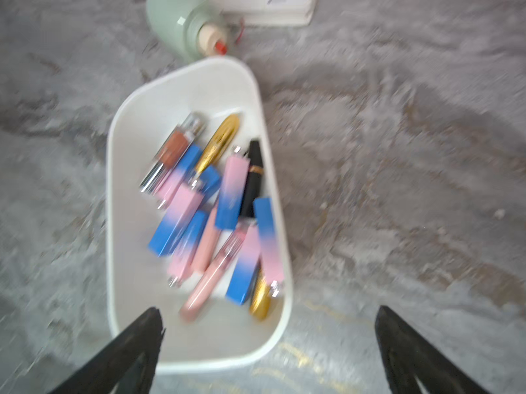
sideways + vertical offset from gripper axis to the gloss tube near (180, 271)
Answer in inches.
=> left by 3.9 / down by 3.4
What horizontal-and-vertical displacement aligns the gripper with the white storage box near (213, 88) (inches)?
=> left by 2.6 / up by 3.0
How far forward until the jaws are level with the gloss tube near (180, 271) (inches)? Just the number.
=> 4.5
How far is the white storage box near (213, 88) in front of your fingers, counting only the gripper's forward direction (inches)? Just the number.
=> 7.9
